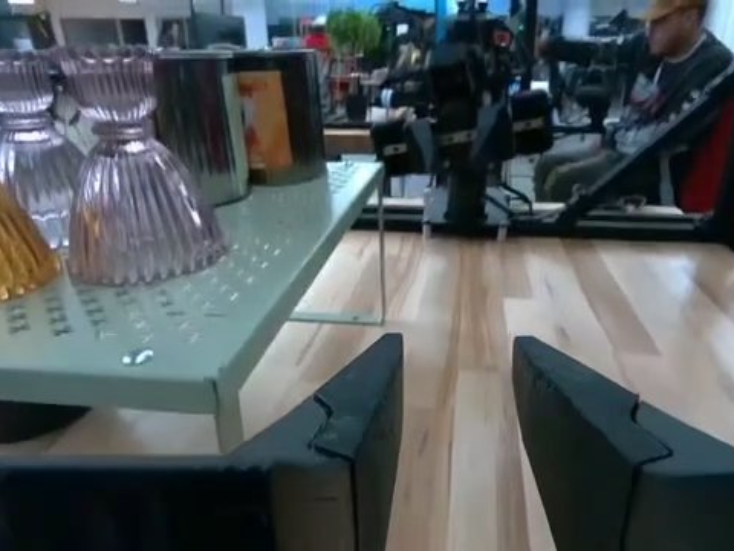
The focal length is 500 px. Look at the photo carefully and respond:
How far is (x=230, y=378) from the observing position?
0.158 m

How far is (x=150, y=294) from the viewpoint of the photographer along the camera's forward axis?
0.208 m

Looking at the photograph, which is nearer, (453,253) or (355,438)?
(355,438)

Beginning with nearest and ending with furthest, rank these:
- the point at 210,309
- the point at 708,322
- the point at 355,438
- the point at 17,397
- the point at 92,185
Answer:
the point at 355,438 < the point at 17,397 < the point at 210,309 < the point at 92,185 < the point at 708,322

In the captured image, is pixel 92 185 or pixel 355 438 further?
pixel 92 185

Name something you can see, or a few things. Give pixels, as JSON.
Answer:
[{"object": "person", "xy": [672, 61]}]

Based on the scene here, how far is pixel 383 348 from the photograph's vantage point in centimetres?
9.6

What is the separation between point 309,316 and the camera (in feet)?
1.682

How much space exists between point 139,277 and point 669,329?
0.453 metres

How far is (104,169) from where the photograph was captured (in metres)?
0.216

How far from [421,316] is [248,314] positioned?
331 millimetres

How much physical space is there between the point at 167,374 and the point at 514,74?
1.582 ft

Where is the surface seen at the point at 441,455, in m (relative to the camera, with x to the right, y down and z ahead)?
(0.049, 0.119, 0.323)

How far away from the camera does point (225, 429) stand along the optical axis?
0.162 meters

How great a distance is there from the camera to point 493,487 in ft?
0.967

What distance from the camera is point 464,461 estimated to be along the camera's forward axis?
1.034ft

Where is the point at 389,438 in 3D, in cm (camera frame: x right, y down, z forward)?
(0.4, 2.8, 8.4)

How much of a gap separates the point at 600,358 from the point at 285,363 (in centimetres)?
27.4
